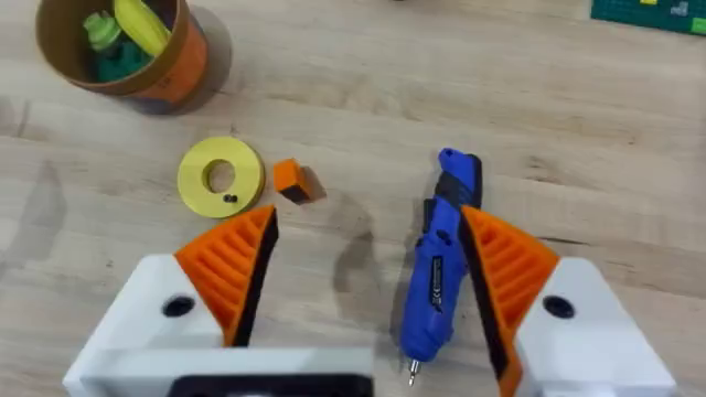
How far away does point <75, 52> sit from the point where this was shot? -> 41.0 cm.
What's the as-the-crow-flies distance from point <52, 268> to point <353, 212>? -> 33.1 cm.
please estimate depth for point <213, 199> -> 42.3 cm.
